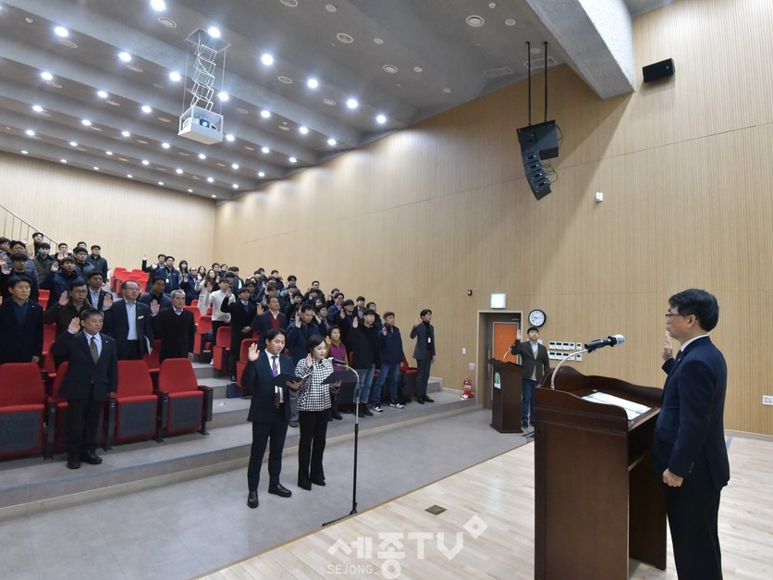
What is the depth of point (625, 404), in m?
2.279
